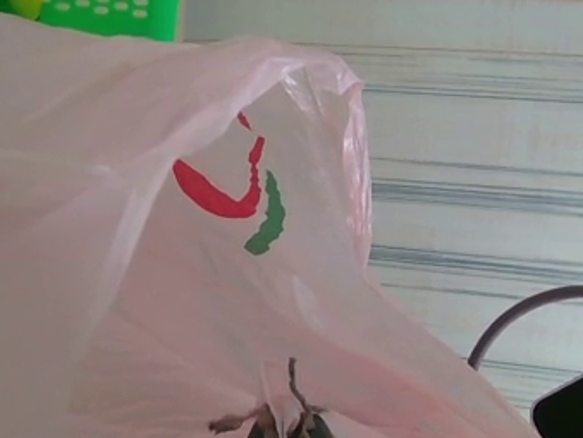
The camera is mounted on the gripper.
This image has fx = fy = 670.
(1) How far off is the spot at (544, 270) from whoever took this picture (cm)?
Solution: 72.1 cm
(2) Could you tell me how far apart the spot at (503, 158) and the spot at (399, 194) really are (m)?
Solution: 0.115 m
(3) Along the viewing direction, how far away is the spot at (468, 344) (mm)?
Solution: 743 mm
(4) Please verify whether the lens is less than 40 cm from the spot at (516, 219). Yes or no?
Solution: no
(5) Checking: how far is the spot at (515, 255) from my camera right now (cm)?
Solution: 72.5 cm
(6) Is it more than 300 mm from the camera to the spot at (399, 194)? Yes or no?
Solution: yes
